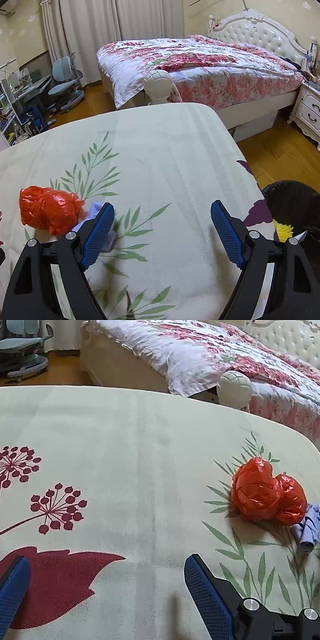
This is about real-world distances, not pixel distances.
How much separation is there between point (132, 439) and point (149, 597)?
0.147 m

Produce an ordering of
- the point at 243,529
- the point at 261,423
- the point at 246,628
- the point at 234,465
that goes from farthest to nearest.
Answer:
1. the point at 261,423
2. the point at 234,465
3. the point at 243,529
4. the point at 246,628

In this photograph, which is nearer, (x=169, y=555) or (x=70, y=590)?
(x=70, y=590)

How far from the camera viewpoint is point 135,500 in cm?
16.6

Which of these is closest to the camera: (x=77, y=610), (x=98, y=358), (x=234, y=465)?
(x=77, y=610)

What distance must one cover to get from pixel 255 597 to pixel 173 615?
0.201 ft

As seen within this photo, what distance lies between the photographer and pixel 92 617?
102 mm

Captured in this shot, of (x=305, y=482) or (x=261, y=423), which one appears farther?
(x=261, y=423)

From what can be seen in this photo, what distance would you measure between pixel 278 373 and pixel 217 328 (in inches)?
62.83

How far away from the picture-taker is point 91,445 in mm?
200

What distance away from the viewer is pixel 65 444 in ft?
0.639

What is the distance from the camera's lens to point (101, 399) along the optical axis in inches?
10.60

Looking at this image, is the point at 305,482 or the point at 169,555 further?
the point at 305,482

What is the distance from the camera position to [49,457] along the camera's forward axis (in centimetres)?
17.8

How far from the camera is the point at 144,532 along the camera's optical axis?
0.148 meters

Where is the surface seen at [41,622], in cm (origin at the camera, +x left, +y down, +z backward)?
(5.8, 7.5, -9.1)

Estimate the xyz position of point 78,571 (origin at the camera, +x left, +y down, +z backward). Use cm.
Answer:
(4.5, 5.2, -11.8)

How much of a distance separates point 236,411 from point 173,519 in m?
0.248

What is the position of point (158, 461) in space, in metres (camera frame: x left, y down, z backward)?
(0.001, -0.016, -0.204)

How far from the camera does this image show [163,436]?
23.4 cm

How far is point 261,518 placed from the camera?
169 mm

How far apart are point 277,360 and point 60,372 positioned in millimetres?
1893

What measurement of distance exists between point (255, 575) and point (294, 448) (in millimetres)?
245
